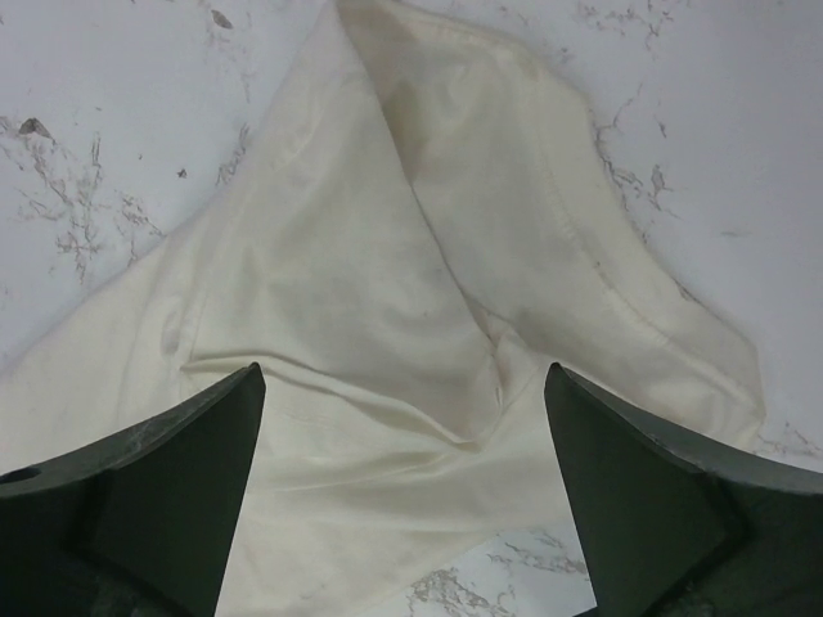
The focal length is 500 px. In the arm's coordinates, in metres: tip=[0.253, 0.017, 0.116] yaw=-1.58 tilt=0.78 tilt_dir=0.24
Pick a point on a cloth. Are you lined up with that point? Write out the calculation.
Cloth: pixel (418, 238)
Where the gripper would land if it went straight down: (454, 327)
Error right in the picture ≈ -0.017 m
Error up in the picture ≈ 0.044 m
Picture right, in the arm's axes = (cos(yaw), sin(yaw)) = (cos(-1.58), sin(-1.58)) = (-0.009, -1.000)
Picture up, in the arm's axes = (-sin(yaw), cos(yaw)) = (1.000, -0.009)
Move = error right × picture right + error up × picture up = -0.017 × (-0.009, -1.000) + 0.044 × (1.000, -0.009) = (0.044, 0.017) m
New position = tip + move = (0.253, 0.017) + (0.044, 0.017) = (0.297, 0.034) m
Length of the move = √(0.044² + 0.017²) = 0.047 m
Lined up (within 0.02 m)? 0.047 ≥ 0.02, so no
